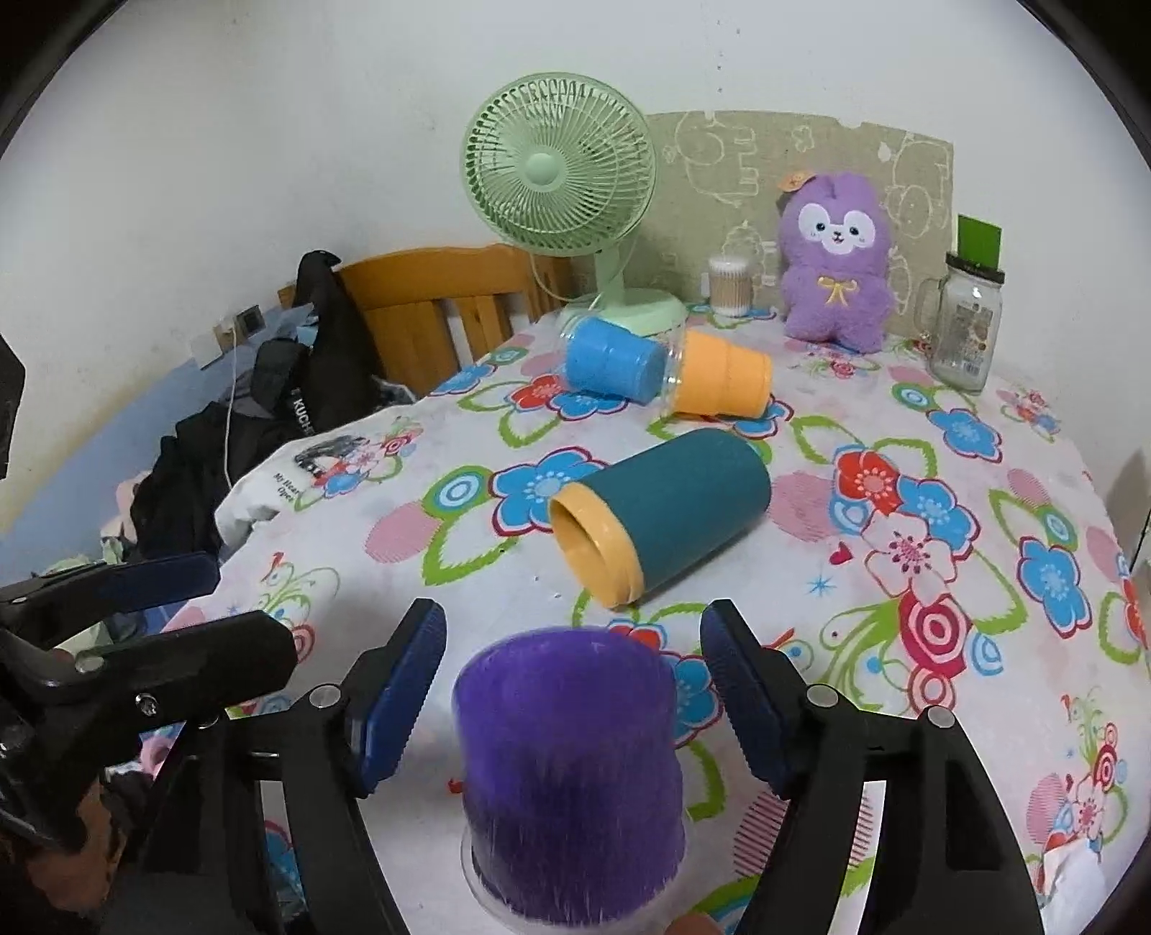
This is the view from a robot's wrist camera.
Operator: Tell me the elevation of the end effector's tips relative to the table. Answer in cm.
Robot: 7.7 centimetres
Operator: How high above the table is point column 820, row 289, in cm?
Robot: 6.6 centimetres
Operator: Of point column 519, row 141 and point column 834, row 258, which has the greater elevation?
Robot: point column 519, row 141
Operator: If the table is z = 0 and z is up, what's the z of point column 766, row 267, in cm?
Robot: 6.2 centimetres
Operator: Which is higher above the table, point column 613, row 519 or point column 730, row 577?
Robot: point column 613, row 519
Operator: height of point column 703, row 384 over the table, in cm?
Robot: 3.9 centimetres
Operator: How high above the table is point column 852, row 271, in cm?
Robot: 9.2 centimetres
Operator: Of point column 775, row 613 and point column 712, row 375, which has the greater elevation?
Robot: point column 712, row 375
